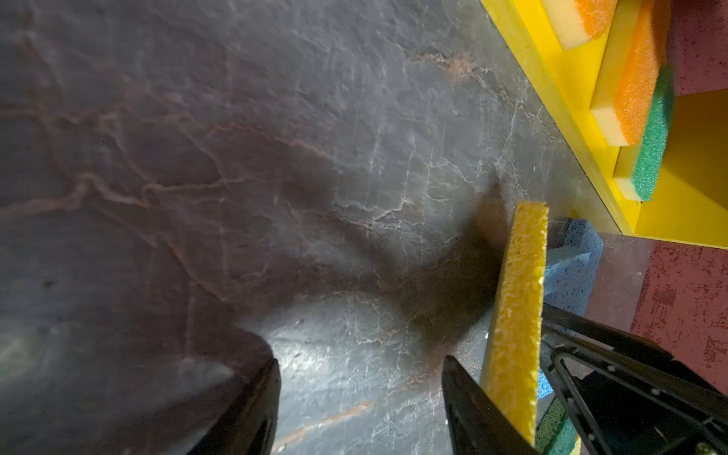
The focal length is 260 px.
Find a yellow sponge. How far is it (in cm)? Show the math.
Pixel: (509, 338)
Edges: (492, 320), (540, 323)
Span in pixels = √((540 − 492)² + (323 − 320)²) = 48 px
Actual span ≈ 1.9 cm
Depth = focal length × actual span ÷ span in pixels = 260 × 1.9 ÷ 48 = 10.3 cm
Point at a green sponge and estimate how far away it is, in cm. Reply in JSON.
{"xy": [640, 158], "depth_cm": 25.9}
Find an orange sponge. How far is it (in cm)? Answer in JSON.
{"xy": [635, 55], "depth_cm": 19.6}
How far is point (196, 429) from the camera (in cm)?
8.5
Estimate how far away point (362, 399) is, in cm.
12.6
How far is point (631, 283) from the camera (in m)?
0.477
